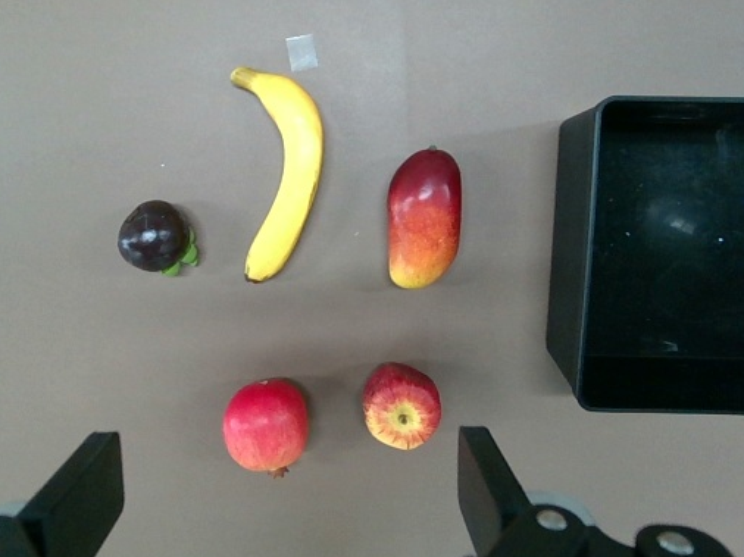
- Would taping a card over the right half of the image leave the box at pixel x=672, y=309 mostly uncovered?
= no
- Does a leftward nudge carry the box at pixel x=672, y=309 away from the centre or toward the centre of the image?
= toward the centre
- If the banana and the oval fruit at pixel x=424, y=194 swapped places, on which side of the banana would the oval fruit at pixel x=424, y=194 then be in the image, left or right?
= left
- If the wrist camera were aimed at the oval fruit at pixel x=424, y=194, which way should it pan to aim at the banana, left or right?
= left
